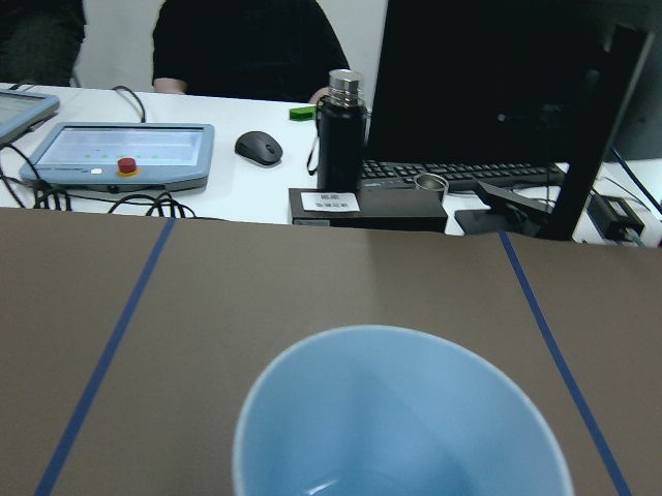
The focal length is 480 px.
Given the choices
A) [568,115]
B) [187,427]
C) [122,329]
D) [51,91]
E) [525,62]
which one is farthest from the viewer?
[51,91]

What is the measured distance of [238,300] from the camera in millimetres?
459

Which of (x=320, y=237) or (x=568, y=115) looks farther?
(x=568, y=115)

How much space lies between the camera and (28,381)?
37.0 cm

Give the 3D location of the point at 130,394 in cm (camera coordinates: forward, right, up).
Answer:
(36.6, -15.4, -11.4)

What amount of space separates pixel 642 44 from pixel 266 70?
38.27 inches

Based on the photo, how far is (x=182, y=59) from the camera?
127.9cm

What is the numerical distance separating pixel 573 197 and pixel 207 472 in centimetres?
55.1

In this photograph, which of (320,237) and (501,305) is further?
(320,237)

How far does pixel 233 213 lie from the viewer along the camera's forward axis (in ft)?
2.504

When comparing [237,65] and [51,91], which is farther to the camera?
[237,65]

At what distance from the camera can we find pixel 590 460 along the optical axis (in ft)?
1.162

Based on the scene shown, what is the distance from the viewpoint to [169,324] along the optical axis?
426 mm

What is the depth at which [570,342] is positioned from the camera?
1.476 ft

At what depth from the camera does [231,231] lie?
0.550 m

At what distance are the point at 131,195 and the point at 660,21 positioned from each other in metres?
0.774

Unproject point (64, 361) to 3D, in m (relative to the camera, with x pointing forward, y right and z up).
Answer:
(0.388, -0.217, -0.094)

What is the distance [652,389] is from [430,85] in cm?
39.9

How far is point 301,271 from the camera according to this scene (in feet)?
1.645

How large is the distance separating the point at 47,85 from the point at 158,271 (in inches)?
39.35

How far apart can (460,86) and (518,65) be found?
0.074m

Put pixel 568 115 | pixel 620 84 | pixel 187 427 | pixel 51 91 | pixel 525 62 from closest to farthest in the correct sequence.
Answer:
1. pixel 187 427
2. pixel 620 84
3. pixel 525 62
4. pixel 568 115
5. pixel 51 91

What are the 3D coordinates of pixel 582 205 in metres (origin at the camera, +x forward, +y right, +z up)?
(0.634, 0.334, 0.055)
